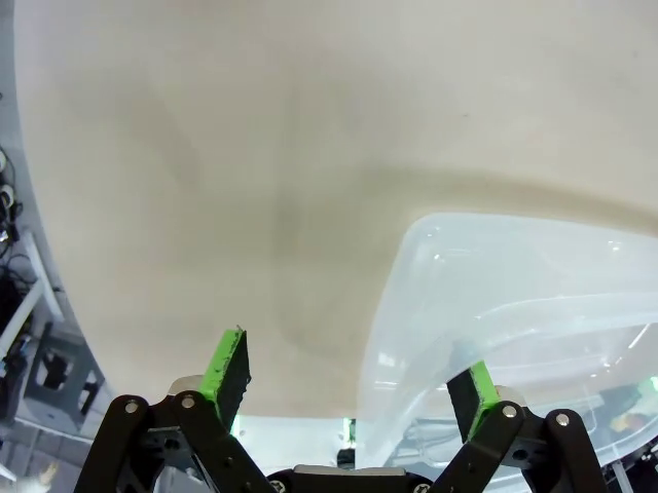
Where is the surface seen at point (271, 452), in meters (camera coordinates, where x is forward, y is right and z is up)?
(0.373, -0.064, -0.225)

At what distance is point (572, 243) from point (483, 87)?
117 mm

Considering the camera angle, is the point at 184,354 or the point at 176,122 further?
the point at 184,354

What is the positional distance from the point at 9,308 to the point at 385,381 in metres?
1.669

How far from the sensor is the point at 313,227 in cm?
19.1

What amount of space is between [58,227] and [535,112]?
271 millimetres

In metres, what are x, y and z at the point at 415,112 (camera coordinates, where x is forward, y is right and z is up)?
(0.158, 0.039, 0.063)

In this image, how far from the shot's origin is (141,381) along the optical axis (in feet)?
0.883

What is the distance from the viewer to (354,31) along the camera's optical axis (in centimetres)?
13.6

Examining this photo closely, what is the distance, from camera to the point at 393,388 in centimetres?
27.6

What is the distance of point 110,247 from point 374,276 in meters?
0.155

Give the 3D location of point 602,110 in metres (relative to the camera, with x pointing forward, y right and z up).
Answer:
(0.155, 0.151, 0.078)

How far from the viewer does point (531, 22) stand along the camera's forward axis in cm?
13.1

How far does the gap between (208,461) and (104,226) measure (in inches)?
6.25

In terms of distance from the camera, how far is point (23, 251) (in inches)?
45.61

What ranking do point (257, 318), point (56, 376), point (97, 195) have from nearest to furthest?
1. point (97, 195)
2. point (257, 318)
3. point (56, 376)

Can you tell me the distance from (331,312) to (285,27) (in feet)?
0.530

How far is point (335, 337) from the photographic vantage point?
0.241m

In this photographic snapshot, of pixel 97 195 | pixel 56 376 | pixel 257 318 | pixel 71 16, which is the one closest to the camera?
pixel 71 16

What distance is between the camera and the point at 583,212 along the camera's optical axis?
0.193 meters

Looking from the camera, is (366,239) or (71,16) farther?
(366,239)

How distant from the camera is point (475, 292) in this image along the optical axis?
212mm

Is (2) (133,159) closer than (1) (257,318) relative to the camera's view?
Yes
